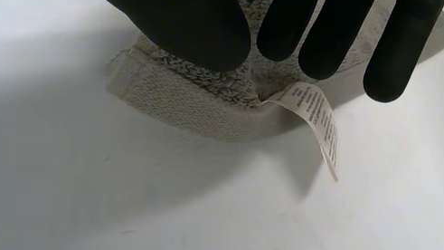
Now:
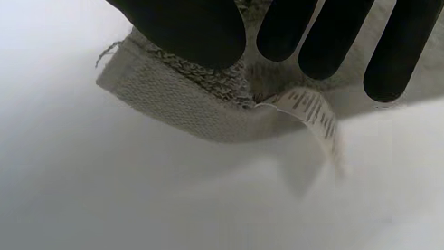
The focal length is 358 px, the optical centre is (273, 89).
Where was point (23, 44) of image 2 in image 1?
out of view
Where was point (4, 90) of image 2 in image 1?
out of view
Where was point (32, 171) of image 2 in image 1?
out of view
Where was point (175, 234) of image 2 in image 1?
out of view
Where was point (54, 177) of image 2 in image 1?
out of view
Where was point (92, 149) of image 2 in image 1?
out of view
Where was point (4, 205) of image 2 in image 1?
out of view
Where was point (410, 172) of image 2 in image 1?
out of view
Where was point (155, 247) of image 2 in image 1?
out of view
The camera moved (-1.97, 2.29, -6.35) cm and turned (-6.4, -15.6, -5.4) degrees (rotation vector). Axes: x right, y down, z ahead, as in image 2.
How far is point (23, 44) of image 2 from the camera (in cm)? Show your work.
Match in image 1: out of view, so can't triangulate
Depth ≈ 16.8 cm
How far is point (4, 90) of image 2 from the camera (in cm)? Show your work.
Match in image 1: out of view, so can't triangulate
Depth ≈ 16.0 cm
